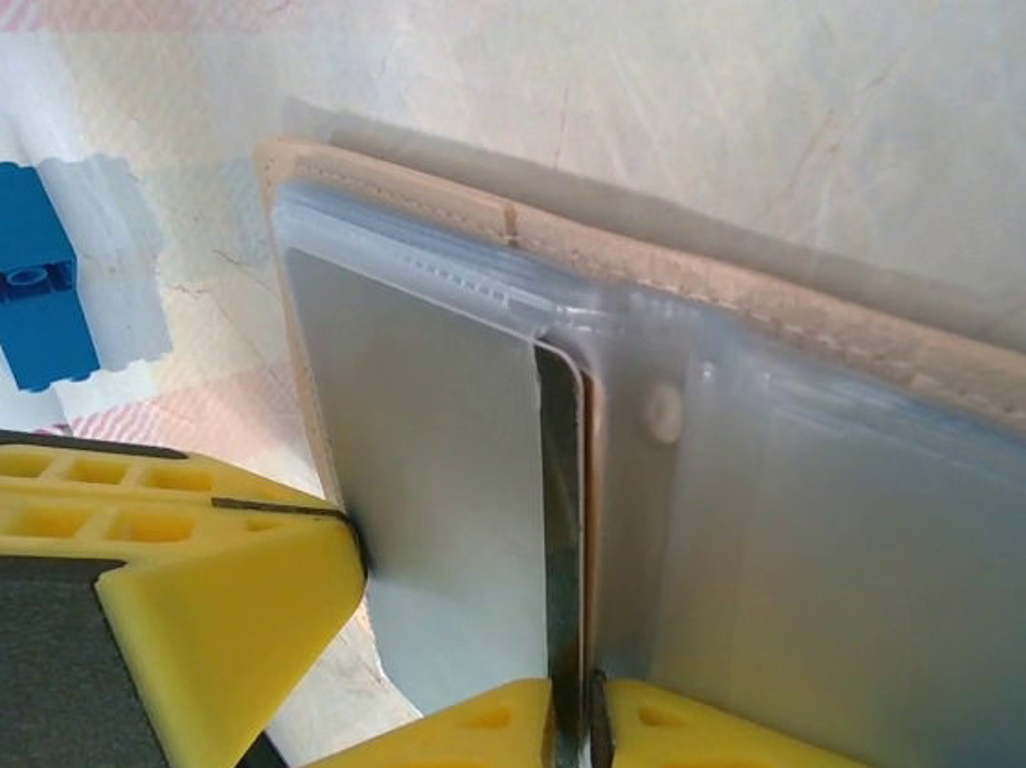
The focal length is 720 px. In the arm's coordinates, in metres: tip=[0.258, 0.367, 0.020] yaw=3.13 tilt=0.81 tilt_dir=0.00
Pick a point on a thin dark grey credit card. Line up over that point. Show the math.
Thin dark grey credit card: at (558, 513)
Where the gripper would land: (590, 703)
Error right in the image ≈ -0.005 m
Error up in the image ≈ 0.027 m
Image right, in the arm's axes = (cos(yaw), sin(yaw)) = (cos(3.13), sin(3.13)) = (-1.000, 0.012)
Image up, in the arm's axes = (-sin(yaw), cos(yaw)) = (-0.012, -1.000)
Move = error right × image right + error up × image up = -0.005 × (-1.000, 0.012) + 0.027 × (-0.012, -1.000) = (0.005, -0.027) m
New position = tip + move = (0.258, 0.367) + (0.005, -0.027) = (0.263, 0.340) m
Length of the move = √(0.005² + (-0.027)²) = 0.027 m
Lined up before moving (within 0.02 m)? 0.027 ≥ 0.02, so no
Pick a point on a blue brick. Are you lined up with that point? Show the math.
Blue brick: at (37, 276)
Where the gripper would land: (590, 703)
Error right in the image ≈ -0.300 m
Error up in the image ≈ 0.009 m
Image right, in the arm's axes = (cos(yaw), sin(yaw)) = (cos(3.13), sin(3.13)) = (-1.000, 0.012)
Image up, in the arm's axes = (-sin(yaw), cos(yaw)) = (-0.012, -1.000)
Move = error right × image right + error up × image up = -0.300 × (-1.000, 0.012) + 0.009 × (-0.012, -1.000) = (0.300, -0.013) m
New position = tip + move = (0.258, 0.367) + (0.300, -0.013) = (0.558, 0.354) m
Length of the move = √(0.300² + (-0.013)²) = 0.300 m
Lined up (within 0.02 m)? 0.300 ≥ 0.02, so no
